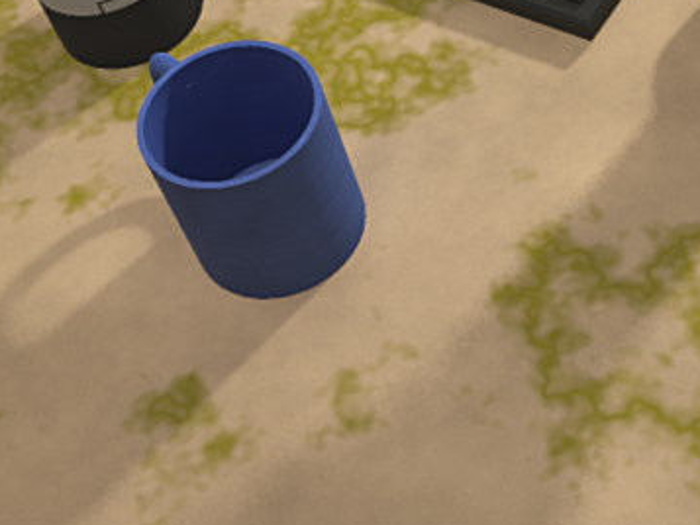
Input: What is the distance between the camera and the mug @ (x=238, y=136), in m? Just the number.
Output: 0.746
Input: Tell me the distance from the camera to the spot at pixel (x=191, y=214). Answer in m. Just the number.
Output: 0.682
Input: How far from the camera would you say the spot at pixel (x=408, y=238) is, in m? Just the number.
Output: 0.725
